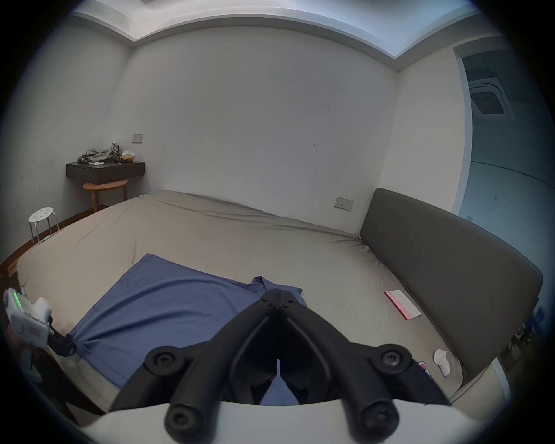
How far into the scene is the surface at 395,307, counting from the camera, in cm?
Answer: 57.7 cm
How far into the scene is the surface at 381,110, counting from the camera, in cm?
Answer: 110.2 cm
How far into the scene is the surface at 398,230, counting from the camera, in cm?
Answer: 92.5 cm
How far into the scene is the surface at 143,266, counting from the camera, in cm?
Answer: 47.0 cm
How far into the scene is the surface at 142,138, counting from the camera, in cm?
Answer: 118.5 cm
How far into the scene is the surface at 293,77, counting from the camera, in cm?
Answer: 103.9 cm
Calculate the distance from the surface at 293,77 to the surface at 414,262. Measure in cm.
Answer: 163.6 cm
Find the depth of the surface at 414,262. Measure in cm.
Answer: 71.3 cm
